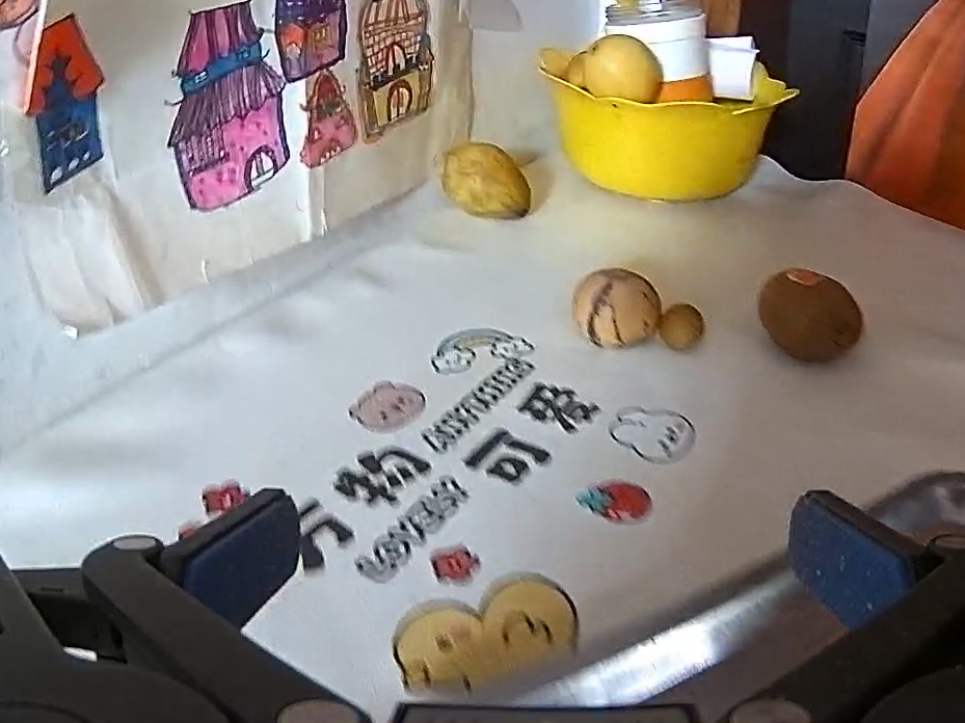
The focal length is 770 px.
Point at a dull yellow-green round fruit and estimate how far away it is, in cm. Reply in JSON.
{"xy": [482, 178], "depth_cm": 57.7}
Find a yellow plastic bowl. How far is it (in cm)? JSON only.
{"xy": [678, 150], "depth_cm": 58.2}
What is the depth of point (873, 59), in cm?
82.9
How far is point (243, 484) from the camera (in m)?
0.33
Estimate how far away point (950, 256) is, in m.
0.58
